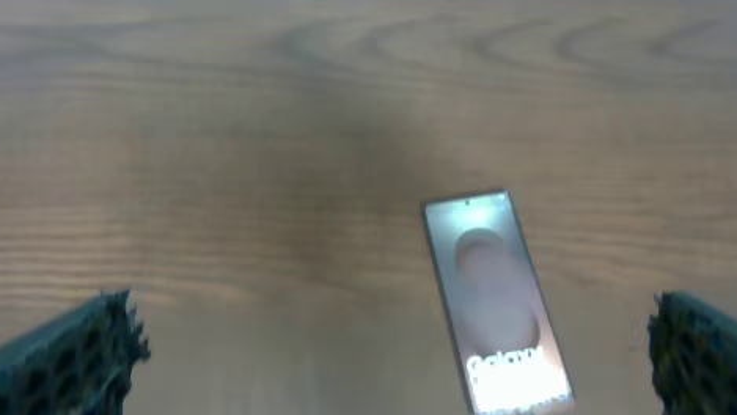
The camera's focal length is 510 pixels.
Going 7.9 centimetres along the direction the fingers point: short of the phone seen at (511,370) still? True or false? true
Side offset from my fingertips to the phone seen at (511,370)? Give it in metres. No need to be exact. 0.09 metres right
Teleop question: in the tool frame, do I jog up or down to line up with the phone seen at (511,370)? down
